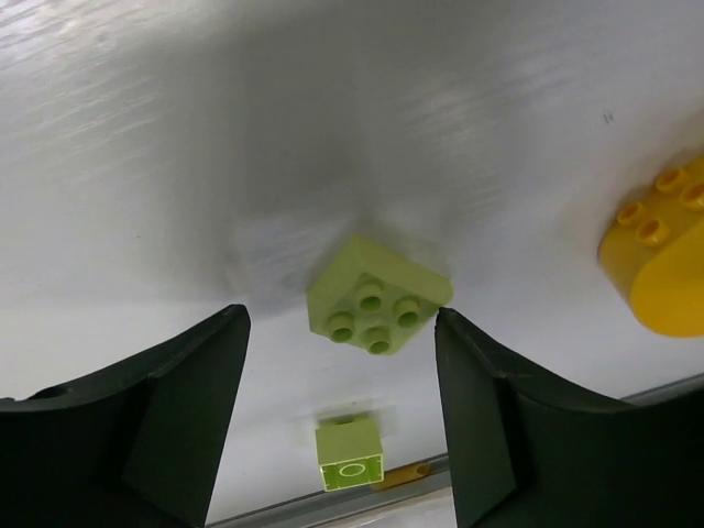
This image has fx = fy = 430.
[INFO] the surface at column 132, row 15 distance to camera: 9.7 centimeters
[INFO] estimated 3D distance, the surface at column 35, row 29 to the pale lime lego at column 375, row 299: 11.1 centimeters
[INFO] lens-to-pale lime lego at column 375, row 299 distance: 14.1 centimeters
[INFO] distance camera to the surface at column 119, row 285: 14.5 centimeters
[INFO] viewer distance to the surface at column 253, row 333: 17.1 centimeters
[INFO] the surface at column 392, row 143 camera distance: 12.7 centimeters
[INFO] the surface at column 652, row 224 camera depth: 14.1 centimeters
